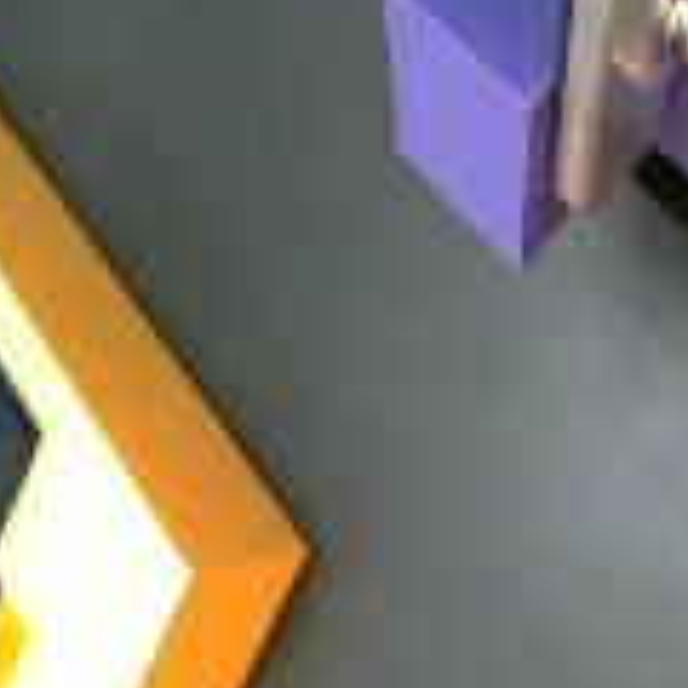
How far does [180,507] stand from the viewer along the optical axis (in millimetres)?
249

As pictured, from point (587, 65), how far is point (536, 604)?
0.467ft

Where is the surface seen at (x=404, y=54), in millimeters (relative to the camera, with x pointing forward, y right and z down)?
(153, 11, -37)

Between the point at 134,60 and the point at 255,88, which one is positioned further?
the point at 134,60

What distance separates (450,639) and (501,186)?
13.2 cm

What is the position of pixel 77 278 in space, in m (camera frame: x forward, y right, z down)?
(0.305, -0.086, -0.017)

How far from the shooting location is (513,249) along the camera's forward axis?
5.96 inches

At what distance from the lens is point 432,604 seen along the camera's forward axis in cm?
25.4

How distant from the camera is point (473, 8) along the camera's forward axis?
14.1 cm

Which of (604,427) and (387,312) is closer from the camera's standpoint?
(604,427)

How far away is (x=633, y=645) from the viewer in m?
0.222

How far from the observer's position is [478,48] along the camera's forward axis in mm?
138

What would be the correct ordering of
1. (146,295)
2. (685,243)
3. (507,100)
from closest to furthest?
(507,100)
(685,243)
(146,295)

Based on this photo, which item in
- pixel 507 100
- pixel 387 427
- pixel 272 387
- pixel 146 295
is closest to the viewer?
pixel 507 100

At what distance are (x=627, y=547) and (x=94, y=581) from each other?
5.47 inches

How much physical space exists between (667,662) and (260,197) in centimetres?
16.2

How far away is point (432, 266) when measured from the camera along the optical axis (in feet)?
0.848

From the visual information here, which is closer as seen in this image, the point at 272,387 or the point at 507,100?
the point at 507,100

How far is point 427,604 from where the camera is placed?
25.5 cm

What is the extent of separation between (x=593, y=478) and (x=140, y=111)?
0.620 feet

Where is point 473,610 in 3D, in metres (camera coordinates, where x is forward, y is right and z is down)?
(0.247, 0.036, 0.054)

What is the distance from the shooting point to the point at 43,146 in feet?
1.159

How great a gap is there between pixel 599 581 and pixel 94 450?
0.136 meters
